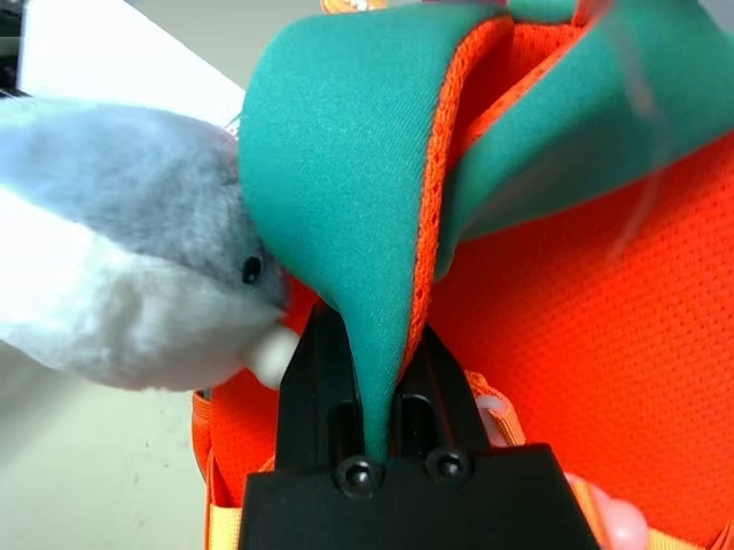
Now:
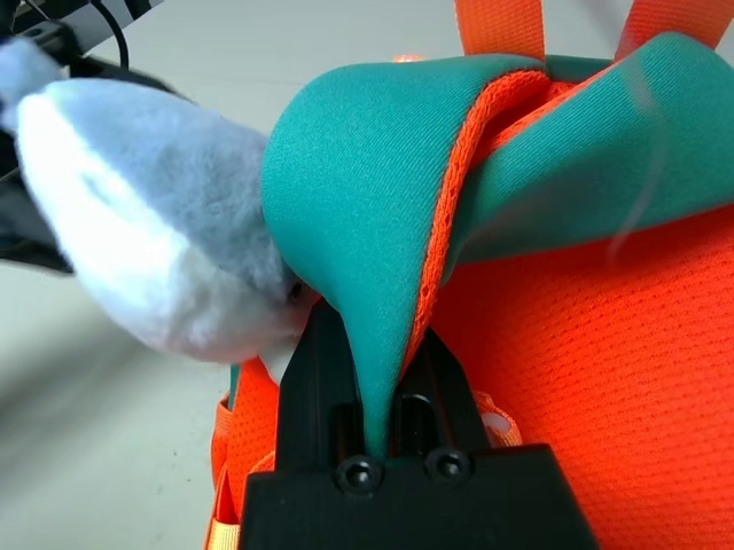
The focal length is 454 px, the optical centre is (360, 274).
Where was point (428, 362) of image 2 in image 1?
on the gripper
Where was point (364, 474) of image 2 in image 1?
on the gripper
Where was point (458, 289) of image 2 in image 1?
hidden
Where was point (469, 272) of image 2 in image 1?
hidden
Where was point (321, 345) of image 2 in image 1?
on the gripper
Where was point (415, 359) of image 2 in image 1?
on the gripper
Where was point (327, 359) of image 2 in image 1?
on the gripper
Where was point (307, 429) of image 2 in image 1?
on the gripper
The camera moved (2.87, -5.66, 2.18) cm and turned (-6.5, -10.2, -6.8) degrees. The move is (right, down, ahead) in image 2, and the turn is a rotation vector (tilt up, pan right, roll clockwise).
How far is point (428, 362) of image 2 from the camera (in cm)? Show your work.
Same point in image 1: it moves with the camera, so can't triangulate
Depth by eye ≈ 9.6 cm
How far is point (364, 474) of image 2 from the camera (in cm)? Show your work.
Same point in image 1: it moves with the camera, so can't triangulate
Depth by eye ≈ 7.0 cm
